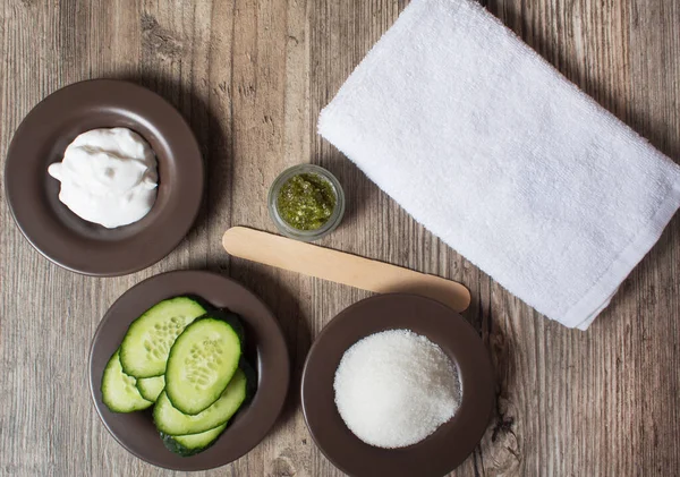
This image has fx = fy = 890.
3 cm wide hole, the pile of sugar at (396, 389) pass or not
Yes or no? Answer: no
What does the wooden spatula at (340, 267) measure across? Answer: 1.7 cm
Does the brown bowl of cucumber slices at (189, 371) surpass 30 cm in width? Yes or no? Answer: no
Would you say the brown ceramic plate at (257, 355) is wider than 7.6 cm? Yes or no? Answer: yes
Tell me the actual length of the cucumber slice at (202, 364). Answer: 5.6 cm
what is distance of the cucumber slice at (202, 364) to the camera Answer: 50.3 cm
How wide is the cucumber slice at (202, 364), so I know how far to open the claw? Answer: 3.8 cm
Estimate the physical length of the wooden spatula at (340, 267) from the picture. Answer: 15.7 cm
